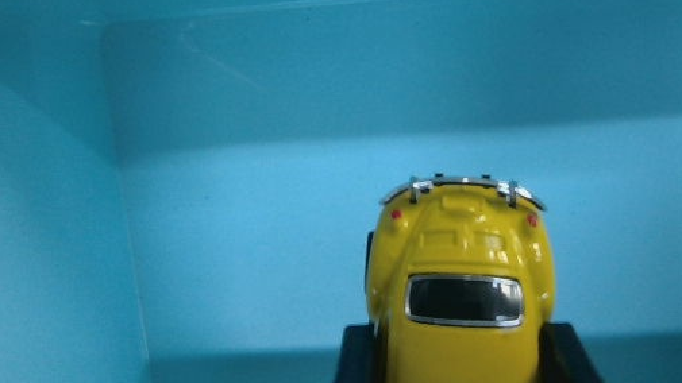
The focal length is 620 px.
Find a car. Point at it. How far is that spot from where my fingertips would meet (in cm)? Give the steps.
Where the fingertips would meet: pixel (458, 365), depth ≈ 16.0 cm
Car: pixel (459, 270), depth ≈ 13.8 cm
Forward = object depth - fingertip depth = 13.8 - 16.0 = -2.2 cm
Right of the fingertips ≈ -0.1 cm
Down from the fingertips ≈ -2.9 cm
Total distance = √(forward² + right² + down²) = √((-2.2)² + (-0.1)² + (-2.9)²) = 3.6 cm
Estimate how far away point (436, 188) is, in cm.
15.4
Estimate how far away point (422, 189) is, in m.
0.155
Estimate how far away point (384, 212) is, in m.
0.155
